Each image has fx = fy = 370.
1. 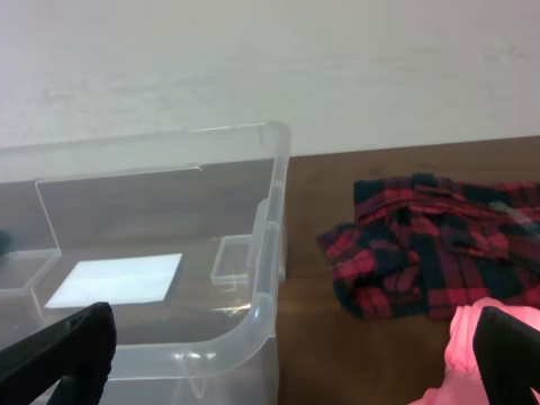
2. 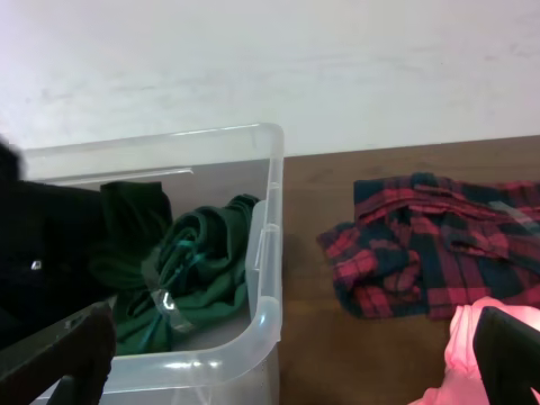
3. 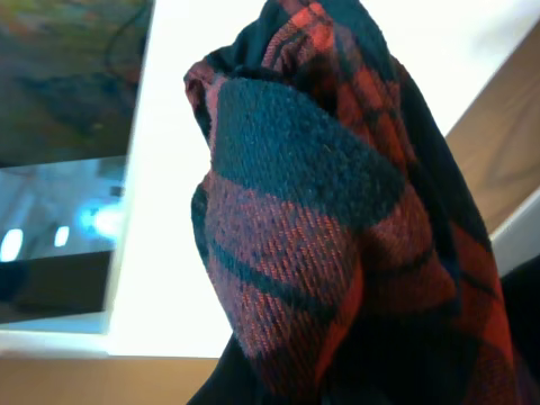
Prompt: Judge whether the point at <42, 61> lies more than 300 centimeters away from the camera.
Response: No

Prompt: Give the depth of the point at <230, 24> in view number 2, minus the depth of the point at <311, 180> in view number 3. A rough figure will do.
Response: 48 centimeters

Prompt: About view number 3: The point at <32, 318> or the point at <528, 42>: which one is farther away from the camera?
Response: The point at <32, 318>

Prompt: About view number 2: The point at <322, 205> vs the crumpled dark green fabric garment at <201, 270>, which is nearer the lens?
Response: The crumpled dark green fabric garment at <201, 270>

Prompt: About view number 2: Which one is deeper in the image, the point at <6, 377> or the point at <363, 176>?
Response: The point at <363, 176>

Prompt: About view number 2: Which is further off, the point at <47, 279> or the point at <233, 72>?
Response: The point at <233, 72>

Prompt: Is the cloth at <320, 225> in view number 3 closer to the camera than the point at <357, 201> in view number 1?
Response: Yes

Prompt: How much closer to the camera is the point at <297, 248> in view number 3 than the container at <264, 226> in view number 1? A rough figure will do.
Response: 15 centimeters

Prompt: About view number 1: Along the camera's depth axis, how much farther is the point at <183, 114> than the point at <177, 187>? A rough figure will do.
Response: 22 centimeters

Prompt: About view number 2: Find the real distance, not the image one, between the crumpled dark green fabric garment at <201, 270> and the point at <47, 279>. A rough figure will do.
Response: 15 centimeters

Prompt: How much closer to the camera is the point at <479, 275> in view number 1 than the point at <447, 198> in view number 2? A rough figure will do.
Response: 8 centimeters

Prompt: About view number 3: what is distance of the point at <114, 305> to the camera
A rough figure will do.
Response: 71 centimeters

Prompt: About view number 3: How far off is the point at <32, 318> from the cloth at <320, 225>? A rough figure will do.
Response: 92 centimeters

